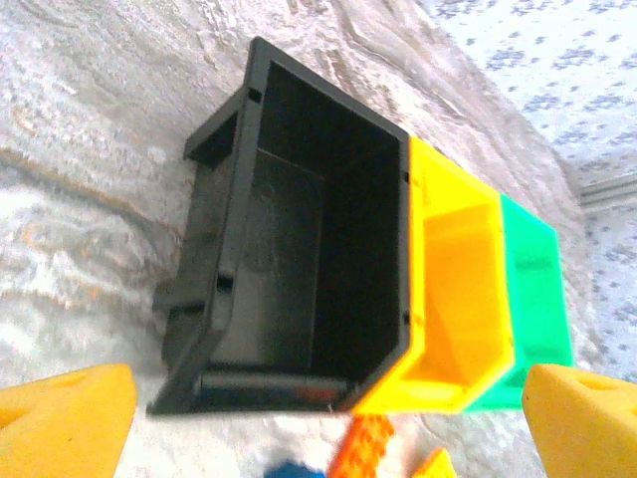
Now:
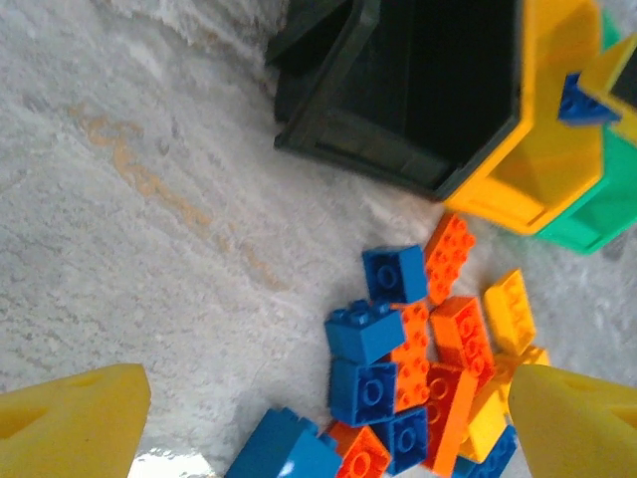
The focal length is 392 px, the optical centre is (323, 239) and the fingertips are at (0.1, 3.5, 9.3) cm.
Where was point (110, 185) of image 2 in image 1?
out of view
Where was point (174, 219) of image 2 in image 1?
out of view
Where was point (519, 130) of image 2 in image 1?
[410, 353]
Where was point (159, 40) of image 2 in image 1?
[32, 312]
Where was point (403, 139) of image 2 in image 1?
[293, 375]
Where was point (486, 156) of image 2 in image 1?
[383, 376]
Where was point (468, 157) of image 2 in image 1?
[364, 378]
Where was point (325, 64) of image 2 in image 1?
[183, 358]
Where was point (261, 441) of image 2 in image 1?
out of view
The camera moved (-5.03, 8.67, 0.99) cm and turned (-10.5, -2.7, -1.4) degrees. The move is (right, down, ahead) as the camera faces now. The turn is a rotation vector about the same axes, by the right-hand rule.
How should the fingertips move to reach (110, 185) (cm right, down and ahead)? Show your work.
Same point in image 1: out of view, so can't triangulate
Depth ≈ 16.0 cm
Right of the camera = (x - centre x) × depth / focal length = (110 - 323) × 16.0 / 392 = -8.7 cm
Down from the camera = (y - centre y) × depth / focal length = (185 - 239) × 16.0 / 392 = -2.2 cm
Offset = (right, down, depth) - fingertips = (-8.7, -2.2, 16.0) - (0.1, 3.5, 9.3) = (-8.8, -5.7, 6.7) cm
If I closed now, would that point be between the fingertips? no
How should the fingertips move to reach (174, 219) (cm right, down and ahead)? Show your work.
Same point in image 1: out of view, so can't triangulate
Depth ≈ 17.5 cm
Right of the camera = (x - centre x) × depth / focal length = (174 - 323) × 17.5 / 392 = -6.7 cm
Down from the camera = (y - centre y) × depth / focal length = (219 - 239) × 17.5 / 392 = -0.9 cm
Offset = (right, down, depth) - fingertips = (-6.7, -0.9, 17.5) - (0.1, 3.5, 9.3) = (-6.8, -4.4, 8.2) cm
If I closed now, would that point be between the fingertips? no
